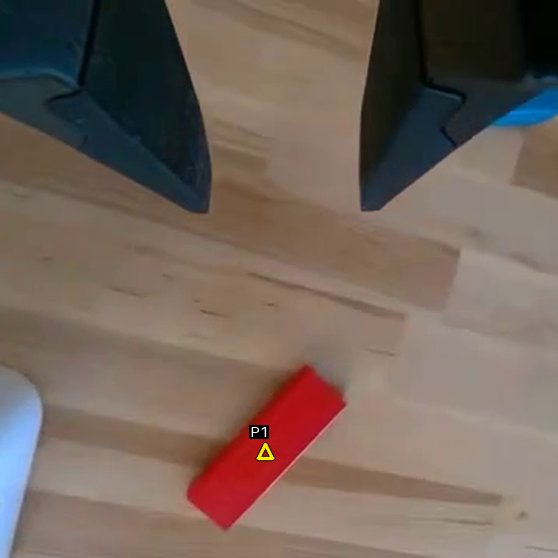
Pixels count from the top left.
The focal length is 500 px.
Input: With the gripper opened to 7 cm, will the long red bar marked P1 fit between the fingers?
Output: yes
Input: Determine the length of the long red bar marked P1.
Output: around 9 cm
